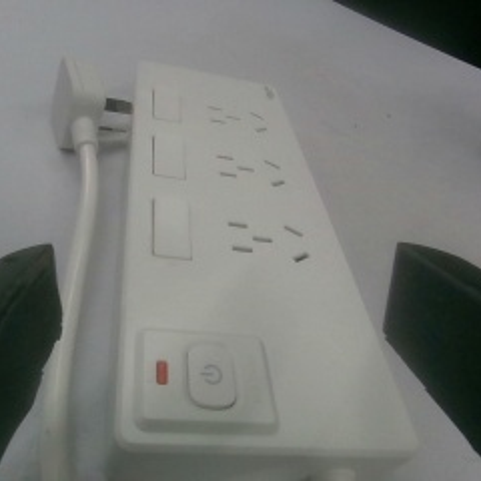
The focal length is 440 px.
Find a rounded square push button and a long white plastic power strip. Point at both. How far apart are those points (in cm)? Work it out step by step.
Rounded square push button: pixel (207, 359), depth ≈ 12.4 cm
Long white plastic power strip: pixel (259, 395), depth ≈ 12.0 cm
Difference in the image plane ≈ 1.7 cm
Depth difference = 12.4 - 12.0 = 0.4 cm
Total distance = √(difference in the image plane² + depth difference²) = √(1.7² + 0.4²) = 1.7 cm
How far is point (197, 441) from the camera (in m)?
0.110
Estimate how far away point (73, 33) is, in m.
0.307
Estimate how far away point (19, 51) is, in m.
0.272
